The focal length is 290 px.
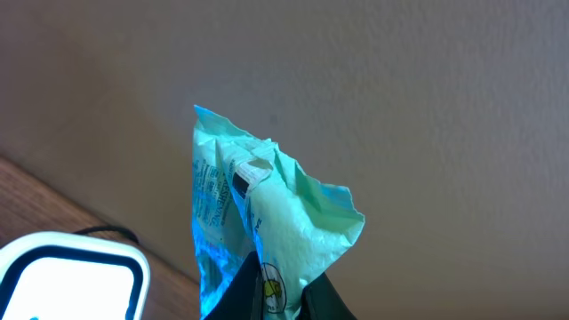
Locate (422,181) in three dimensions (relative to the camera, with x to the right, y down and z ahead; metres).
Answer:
(0.110, 0.018, 0.225)

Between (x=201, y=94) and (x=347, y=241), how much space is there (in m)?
0.149

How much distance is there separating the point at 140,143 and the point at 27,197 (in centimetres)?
11.6

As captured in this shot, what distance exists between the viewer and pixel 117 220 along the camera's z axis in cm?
27.5

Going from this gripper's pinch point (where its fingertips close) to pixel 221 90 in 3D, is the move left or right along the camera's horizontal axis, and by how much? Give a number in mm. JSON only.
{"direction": "left", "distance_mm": 39}

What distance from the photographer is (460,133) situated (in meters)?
0.198

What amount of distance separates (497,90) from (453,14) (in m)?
0.060

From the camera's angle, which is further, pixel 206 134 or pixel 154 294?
pixel 154 294

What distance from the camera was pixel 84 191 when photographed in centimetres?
25.3

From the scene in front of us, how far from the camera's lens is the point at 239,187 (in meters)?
0.089

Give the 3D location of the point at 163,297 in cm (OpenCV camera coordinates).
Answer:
(-12.4, 14.5, 30.0)

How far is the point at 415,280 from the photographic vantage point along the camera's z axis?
308mm

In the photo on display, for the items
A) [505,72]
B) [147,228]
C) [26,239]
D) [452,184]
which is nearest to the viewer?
[26,239]

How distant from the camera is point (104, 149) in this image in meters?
0.222

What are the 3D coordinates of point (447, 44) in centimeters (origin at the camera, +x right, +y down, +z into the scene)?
(9.5, -6.6, 16.4)

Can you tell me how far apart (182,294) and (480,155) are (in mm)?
319

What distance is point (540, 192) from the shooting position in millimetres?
226

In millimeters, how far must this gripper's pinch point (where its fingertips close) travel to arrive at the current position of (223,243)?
24

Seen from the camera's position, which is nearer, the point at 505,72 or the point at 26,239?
the point at 26,239

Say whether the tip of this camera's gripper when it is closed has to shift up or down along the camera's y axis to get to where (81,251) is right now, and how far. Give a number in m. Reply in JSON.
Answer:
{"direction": "down", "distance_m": 0.020}

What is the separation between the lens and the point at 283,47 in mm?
169

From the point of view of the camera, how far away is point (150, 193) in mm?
249

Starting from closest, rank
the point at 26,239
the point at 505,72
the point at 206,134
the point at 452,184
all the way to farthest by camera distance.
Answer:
1. the point at 206,134
2. the point at 26,239
3. the point at 505,72
4. the point at 452,184

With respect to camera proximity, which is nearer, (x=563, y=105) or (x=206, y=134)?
(x=206, y=134)

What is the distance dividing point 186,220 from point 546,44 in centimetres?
28.8

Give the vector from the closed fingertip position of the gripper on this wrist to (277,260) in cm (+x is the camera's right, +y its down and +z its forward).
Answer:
(-0.1, -0.8, -2.0)

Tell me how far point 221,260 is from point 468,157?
0.194m
